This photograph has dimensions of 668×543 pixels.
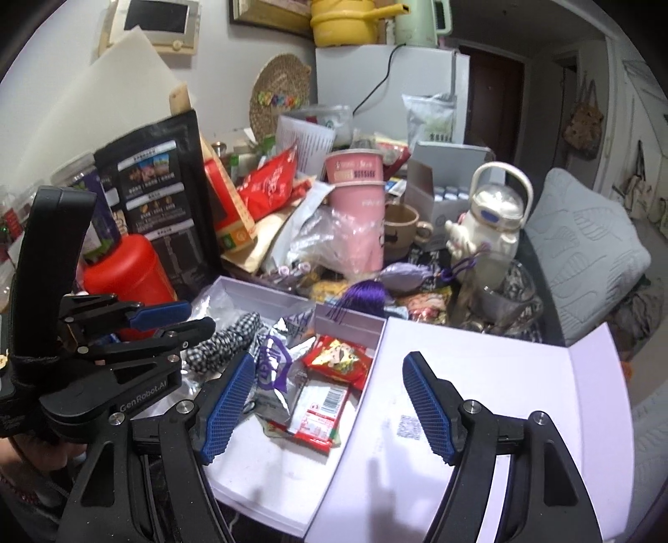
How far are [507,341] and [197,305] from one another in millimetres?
352

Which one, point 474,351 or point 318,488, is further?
point 474,351

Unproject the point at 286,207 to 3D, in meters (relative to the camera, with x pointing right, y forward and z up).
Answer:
(-0.062, 0.365, 0.114)

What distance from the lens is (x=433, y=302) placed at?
294mm

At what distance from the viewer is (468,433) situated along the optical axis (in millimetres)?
65

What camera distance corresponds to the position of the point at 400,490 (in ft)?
0.431

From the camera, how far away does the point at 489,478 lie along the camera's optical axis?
4.4cm

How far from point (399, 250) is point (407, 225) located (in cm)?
4.8

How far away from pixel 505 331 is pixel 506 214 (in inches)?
5.96

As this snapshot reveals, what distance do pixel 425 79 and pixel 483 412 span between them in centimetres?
87.4

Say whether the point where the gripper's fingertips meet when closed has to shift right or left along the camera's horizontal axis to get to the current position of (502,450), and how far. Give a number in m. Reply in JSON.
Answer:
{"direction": "right", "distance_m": 0.059}

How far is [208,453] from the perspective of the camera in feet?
0.203

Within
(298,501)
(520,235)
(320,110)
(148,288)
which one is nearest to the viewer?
(298,501)

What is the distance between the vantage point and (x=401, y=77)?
58.4 centimetres

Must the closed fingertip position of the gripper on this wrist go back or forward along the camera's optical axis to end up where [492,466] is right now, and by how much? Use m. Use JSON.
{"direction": "back", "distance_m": 0.082}

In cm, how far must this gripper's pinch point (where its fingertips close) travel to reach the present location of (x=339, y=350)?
11.6

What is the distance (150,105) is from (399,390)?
571mm

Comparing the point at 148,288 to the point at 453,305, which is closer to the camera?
the point at 148,288

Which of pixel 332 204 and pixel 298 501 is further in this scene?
pixel 332 204

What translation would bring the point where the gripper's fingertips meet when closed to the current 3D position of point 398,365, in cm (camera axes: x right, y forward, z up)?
(6.1, 8.5, -3.5)

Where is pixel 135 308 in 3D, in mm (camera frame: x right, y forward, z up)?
(-142, 150, -18)

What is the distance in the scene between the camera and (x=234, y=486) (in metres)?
0.178

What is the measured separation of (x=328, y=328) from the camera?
0.297 meters

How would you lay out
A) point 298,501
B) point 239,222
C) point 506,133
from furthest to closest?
point 506,133, point 239,222, point 298,501

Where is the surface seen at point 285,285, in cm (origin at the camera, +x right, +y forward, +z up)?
(-5.2, 30.3, 0.0)

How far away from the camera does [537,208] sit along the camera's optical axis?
0.505 m

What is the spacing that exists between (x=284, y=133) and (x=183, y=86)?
23.2 cm
